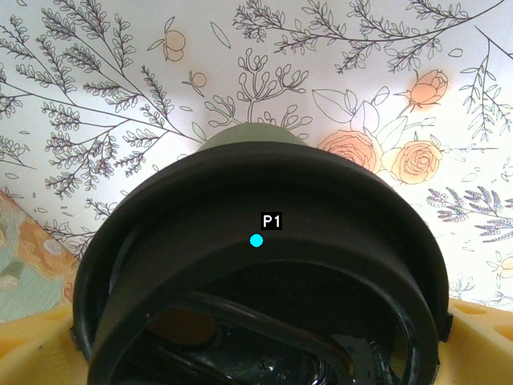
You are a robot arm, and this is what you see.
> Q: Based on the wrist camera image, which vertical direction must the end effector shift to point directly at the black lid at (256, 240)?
up
